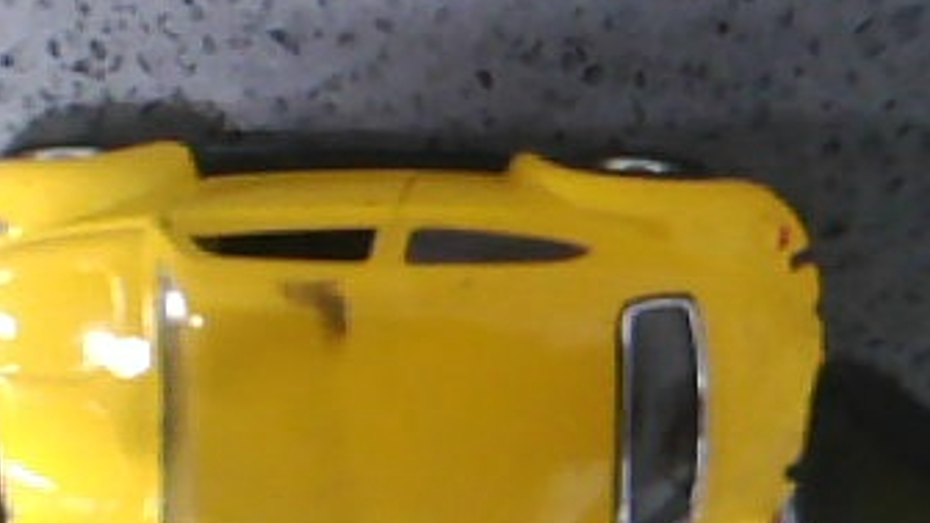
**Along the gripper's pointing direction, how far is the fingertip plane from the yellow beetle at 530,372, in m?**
0.018m

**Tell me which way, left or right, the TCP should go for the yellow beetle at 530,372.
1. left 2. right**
2. right

